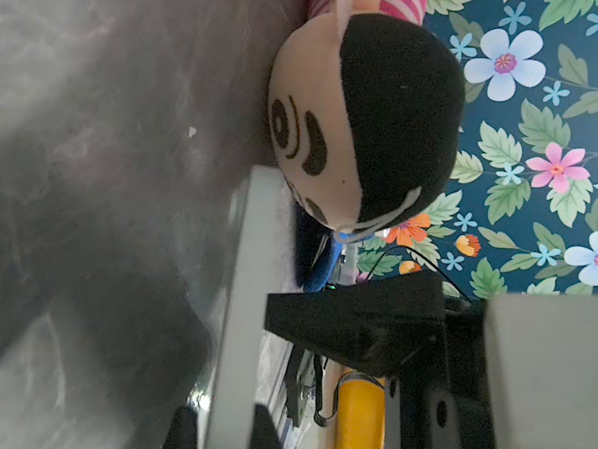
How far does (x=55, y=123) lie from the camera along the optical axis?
96mm

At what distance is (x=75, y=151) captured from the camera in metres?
0.10

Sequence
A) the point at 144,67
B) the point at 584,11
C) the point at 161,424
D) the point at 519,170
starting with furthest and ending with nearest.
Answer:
the point at 519,170 → the point at 584,11 → the point at 161,424 → the point at 144,67

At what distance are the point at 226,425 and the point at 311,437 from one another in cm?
49.8

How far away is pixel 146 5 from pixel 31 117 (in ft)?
0.17

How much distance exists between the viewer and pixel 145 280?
149mm

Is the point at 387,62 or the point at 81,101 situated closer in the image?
the point at 81,101

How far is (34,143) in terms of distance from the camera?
0.302ft

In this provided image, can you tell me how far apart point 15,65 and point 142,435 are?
0.13 m

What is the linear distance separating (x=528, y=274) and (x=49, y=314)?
2.556 feet

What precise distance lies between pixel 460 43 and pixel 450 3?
51 millimetres

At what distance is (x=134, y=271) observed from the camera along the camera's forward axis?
141mm

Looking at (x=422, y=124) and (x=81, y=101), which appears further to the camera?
(x=422, y=124)

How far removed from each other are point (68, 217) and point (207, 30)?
9.1 centimetres

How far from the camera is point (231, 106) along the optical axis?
0.20 metres

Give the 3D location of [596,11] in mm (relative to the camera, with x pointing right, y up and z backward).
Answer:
(337, 233, -564)

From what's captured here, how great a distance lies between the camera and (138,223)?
138mm

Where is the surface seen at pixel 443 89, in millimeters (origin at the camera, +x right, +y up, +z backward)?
(60, 55, -202)

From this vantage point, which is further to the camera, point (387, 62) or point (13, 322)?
point (387, 62)

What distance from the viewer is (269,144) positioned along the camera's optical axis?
26.1 cm

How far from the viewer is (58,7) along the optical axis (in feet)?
0.30

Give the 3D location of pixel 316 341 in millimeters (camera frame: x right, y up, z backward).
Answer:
(5, -43, -192)

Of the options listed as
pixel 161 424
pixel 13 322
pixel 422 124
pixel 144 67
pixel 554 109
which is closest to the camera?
pixel 13 322
